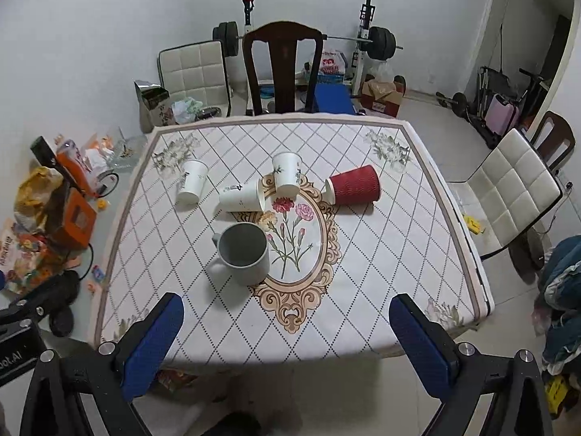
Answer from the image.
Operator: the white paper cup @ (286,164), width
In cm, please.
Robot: Roughly 6.0 centimetres.
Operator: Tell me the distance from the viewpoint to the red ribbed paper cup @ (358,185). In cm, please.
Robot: It's 51.8 centimetres away.
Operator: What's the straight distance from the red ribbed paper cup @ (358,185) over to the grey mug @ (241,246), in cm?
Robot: About 27.6 centimetres.
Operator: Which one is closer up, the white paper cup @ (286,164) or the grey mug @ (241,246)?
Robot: Going with the grey mug.
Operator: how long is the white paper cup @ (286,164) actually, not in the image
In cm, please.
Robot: It measures roughly 10.4 centimetres.
